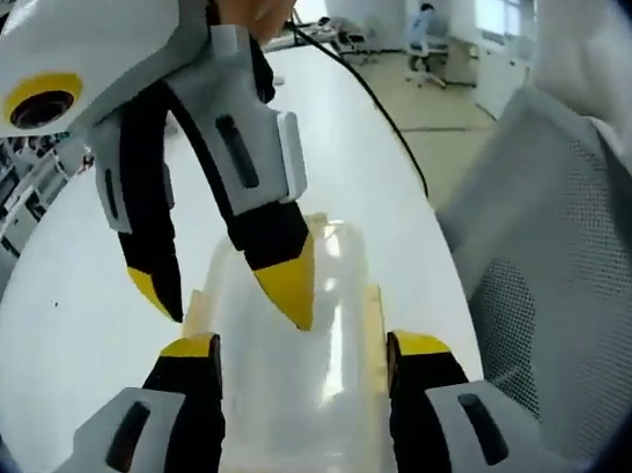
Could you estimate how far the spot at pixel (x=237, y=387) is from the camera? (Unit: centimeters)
It's about 16.8 centimeters away.

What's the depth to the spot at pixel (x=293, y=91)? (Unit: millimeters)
It's about 592 millimeters away.

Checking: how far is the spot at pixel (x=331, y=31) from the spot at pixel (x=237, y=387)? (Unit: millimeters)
About 3730 millimeters, straight-line.

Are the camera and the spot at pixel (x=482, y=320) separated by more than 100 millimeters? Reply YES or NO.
YES

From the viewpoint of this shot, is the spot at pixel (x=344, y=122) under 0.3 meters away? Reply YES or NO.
NO

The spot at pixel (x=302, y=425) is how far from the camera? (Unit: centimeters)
About 14.5 centimeters.

